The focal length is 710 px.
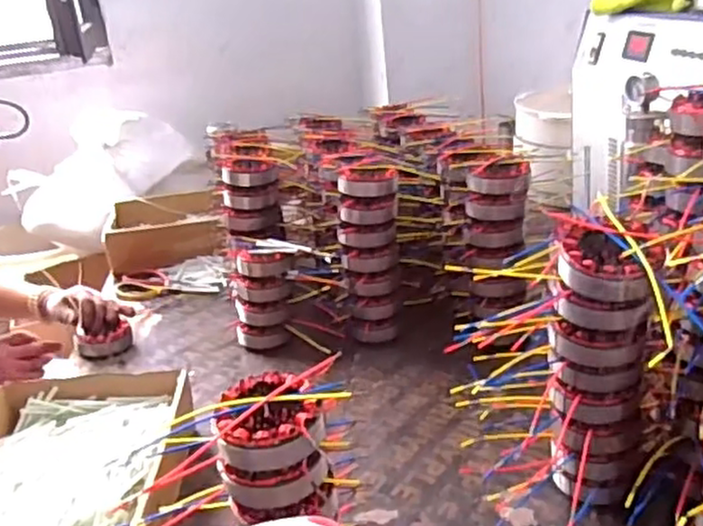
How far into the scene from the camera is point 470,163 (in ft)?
3.189

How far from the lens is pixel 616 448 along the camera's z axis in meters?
0.681

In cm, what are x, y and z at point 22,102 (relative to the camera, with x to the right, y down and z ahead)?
(-90.9, -44.5, 196.4)

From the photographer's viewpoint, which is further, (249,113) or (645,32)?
(249,113)

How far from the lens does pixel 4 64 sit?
75.80 inches

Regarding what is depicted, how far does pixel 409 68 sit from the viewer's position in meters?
1.699

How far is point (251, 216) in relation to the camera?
1148 millimetres

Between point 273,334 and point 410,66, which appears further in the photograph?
point 410,66

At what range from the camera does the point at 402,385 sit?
972mm

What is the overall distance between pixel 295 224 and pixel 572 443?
721 millimetres

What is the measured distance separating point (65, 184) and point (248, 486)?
1.278 m

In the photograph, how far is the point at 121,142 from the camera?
1.667m

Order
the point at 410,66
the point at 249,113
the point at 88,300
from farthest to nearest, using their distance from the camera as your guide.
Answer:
1. the point at 249,113
2. the point at 410,66
3. the point at 88,300

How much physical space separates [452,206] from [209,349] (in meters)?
0.439

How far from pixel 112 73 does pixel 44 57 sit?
0.595 ft

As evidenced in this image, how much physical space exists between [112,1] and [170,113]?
1.135 feet

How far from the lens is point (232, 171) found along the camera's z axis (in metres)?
1.104

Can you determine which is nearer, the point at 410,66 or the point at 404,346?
the point at 404,346

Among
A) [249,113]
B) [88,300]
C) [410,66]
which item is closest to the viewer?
[88,300]

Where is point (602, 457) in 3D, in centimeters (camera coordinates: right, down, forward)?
(24.0, 18.7, 68.0)

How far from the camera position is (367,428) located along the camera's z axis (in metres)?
0.884

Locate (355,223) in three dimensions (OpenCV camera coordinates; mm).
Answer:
(6, -57, 1023)

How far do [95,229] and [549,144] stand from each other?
999 millimetres
